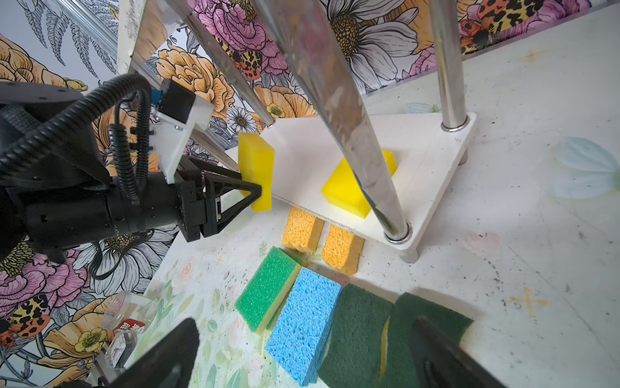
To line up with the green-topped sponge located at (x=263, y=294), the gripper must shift left.
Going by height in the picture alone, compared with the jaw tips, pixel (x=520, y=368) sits lower.
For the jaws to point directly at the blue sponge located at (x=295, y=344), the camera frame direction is down.
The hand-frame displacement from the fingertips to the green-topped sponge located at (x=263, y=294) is 6 cm left, 19 cm down and 19 cm forward.
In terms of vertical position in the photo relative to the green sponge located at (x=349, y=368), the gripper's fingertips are further up.
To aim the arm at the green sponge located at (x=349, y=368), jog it 5 cm right and 18 cm down.
